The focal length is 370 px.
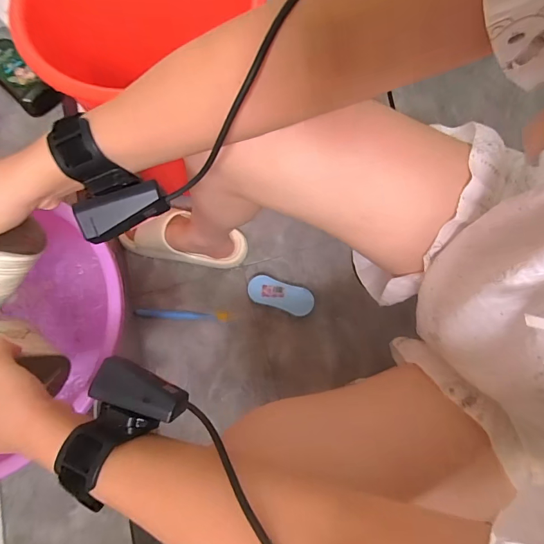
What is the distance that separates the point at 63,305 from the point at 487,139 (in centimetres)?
55.8

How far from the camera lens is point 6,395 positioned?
0.280 m

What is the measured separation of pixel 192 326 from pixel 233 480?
1.690 feet

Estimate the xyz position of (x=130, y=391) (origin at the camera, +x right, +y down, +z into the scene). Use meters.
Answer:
(-0.107, 0.090, 0.282)

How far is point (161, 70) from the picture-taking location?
0.256m

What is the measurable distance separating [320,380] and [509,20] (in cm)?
61.7

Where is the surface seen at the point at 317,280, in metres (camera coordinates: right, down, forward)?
(0.091, 0.016, 0.756)

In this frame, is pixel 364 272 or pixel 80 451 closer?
pixel 80 451

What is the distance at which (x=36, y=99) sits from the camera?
0.628 m

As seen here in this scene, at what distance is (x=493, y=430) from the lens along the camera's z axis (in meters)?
0.333

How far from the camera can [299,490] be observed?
0.785 feet

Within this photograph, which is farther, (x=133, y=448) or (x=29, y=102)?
(x=29, y=102)

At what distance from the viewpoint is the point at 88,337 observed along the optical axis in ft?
1.705

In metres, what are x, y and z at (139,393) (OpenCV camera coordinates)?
(-0.100, 0.092, 0.281)

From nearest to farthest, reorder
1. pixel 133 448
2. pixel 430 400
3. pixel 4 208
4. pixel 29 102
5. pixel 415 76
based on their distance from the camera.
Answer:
pixel 415 76, pixel 133 448, pixel 4 208, pixel 430 400, pixel 29 102

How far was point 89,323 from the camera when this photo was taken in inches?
20.67

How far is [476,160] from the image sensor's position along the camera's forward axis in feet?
1.218

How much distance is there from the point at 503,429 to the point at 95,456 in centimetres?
33.6

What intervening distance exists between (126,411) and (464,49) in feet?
1.065

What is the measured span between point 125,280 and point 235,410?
332 millimetres

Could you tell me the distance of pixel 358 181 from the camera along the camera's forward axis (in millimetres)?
343

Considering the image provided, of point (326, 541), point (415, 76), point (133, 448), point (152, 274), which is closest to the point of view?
point (326, 541)

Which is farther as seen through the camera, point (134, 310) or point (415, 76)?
point (134, 310)
